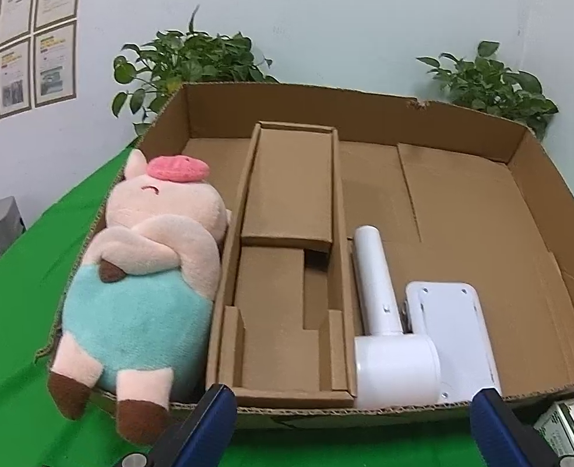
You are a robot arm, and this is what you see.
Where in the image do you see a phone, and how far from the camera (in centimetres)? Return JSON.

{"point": null, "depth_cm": null}

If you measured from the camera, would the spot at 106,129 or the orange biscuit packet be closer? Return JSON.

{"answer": null}

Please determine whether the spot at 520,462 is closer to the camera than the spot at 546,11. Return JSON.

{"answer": true}

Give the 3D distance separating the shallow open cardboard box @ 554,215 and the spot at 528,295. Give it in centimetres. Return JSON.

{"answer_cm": 12}

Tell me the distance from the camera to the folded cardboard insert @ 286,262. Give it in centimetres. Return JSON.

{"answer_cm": 27}

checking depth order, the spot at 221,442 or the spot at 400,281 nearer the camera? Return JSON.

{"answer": "spot at 221,442"}

